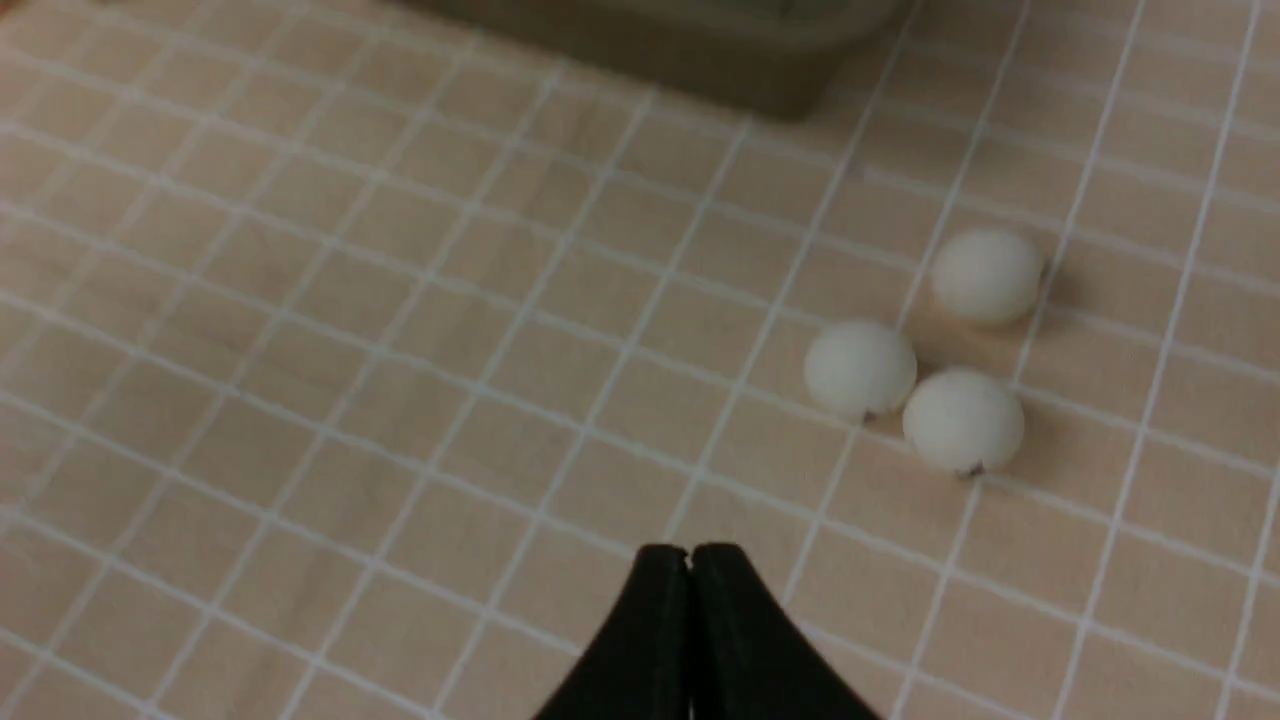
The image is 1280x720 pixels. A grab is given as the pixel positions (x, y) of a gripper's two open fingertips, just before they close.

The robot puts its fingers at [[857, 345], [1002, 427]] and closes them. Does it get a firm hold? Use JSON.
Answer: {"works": false, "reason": "misses"}

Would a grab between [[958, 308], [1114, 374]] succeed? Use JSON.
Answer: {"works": false, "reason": "finger_hits_object"}

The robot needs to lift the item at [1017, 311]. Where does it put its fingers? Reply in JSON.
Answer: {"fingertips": [[903, 265], [1052, 328]]}

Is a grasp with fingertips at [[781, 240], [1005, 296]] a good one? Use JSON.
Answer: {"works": false, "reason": "misses"}

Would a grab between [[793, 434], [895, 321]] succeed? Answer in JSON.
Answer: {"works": true}

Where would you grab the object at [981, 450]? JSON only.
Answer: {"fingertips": [[867, 470], [939, 354]]}

